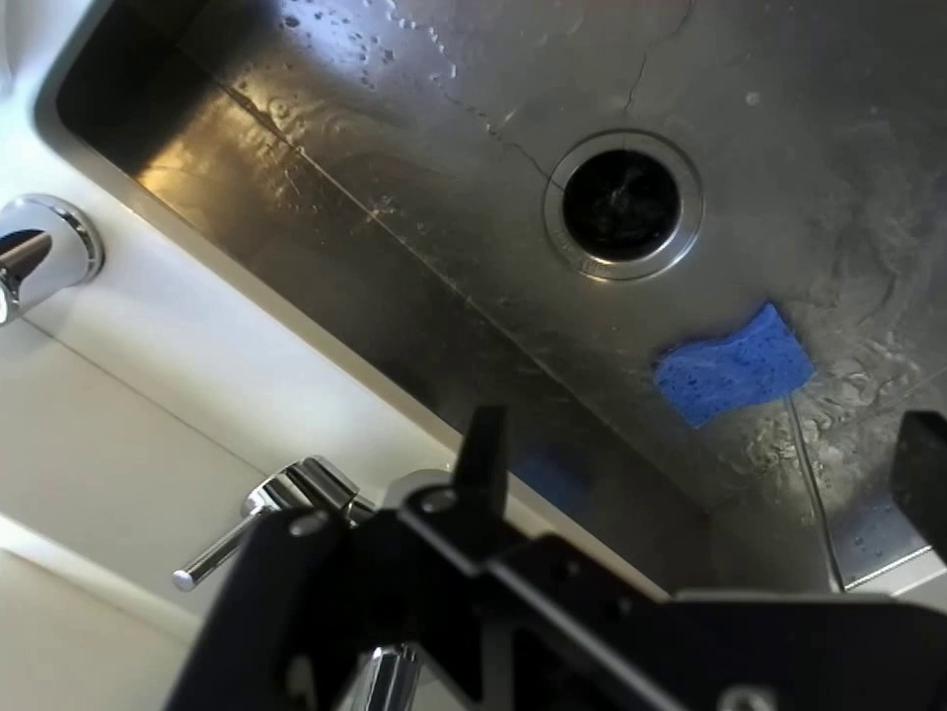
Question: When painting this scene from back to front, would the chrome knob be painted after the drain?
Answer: yes

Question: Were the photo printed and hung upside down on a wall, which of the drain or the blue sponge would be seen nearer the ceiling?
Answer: the blue sponge

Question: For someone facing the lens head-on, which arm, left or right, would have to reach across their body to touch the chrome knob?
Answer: left

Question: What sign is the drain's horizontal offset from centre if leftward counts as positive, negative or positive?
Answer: negative

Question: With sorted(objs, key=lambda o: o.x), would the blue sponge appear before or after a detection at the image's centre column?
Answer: after

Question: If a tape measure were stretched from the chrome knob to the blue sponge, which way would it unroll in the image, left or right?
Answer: right

